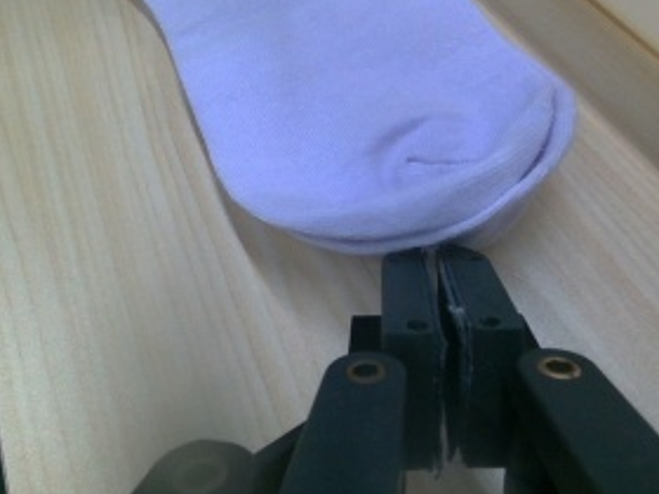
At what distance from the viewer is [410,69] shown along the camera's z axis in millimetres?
129

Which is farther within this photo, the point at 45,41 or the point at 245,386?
the point at 45,41

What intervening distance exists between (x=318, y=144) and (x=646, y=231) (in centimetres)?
8.0

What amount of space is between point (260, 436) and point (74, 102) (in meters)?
0.115

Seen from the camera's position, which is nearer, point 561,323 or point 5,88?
point 561,323

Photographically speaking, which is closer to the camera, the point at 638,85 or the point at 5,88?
the point at 638,85

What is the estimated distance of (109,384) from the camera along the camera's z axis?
0.116 m

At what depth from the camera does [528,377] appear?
0.200 feet

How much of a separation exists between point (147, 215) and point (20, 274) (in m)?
0.033

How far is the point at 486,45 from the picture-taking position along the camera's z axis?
4.90 inches

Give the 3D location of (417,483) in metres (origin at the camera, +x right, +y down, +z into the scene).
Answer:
(0.017, 0.046, 0.096)

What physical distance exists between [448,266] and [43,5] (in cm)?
17.3

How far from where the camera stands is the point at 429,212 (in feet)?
0.302

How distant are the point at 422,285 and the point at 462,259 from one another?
0.012m

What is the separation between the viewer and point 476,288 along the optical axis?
0.258ft

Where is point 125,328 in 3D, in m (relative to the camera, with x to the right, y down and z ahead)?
(-0.046, 0.019, 0.122)

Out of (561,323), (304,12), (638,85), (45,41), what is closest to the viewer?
(561,323)

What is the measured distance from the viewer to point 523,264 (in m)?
0.115

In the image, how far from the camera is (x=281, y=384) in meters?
0.110

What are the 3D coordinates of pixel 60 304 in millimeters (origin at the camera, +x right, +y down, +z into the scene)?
(-63, 14, 127)

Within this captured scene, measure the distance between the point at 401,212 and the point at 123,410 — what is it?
0.073 m

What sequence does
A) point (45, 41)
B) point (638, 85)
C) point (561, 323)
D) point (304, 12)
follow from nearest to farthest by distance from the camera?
point (561, 323)
point (638, 85)
point (304, 12)
point (45, 41)

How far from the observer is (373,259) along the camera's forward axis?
121mm
